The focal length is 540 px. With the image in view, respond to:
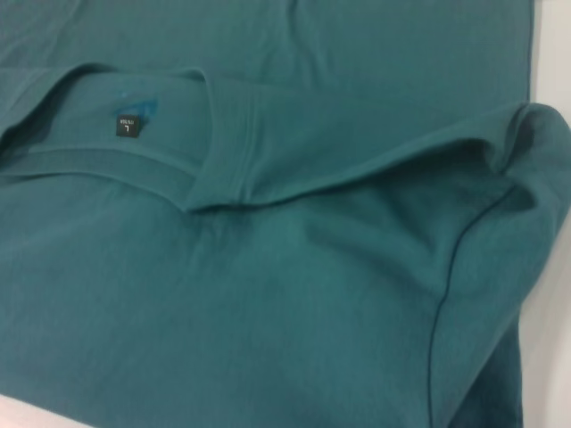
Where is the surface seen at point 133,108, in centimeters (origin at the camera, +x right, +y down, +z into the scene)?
(-10.7, -7.4, 37.1)

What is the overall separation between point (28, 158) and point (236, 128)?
0.502 feet

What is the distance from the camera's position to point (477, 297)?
239mm

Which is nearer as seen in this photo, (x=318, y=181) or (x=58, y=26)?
(x=318, y=181)

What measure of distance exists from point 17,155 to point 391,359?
29.3 centimetres

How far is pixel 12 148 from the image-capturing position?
38.3 centimetres

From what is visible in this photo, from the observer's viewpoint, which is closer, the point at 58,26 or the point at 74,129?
the point at 74,129

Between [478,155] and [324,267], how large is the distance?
0.326 feet

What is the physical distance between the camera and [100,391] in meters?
0.27

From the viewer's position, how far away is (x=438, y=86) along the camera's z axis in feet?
1.04

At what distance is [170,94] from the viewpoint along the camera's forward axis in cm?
37.0

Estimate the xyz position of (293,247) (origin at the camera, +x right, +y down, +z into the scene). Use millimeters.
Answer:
(1, 16, 279)

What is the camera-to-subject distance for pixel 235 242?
29.4 centimetres

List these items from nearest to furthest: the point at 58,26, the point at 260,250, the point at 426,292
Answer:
the point at 426,292 → the point at 260,250 → the point at 58,26

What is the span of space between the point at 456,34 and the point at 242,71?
13.9 cm

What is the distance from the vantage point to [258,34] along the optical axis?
0.38 m

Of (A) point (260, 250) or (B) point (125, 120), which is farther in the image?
(B) point (125, 120)

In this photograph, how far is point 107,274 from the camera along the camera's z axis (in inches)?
11.83

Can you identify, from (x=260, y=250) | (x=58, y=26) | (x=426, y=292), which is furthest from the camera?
(x=58, y=26)

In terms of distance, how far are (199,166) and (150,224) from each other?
0.05 meters

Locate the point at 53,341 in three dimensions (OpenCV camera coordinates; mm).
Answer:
(-125, 66, 288)

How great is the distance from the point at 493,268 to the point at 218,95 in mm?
206

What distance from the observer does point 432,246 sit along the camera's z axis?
260 millimetres
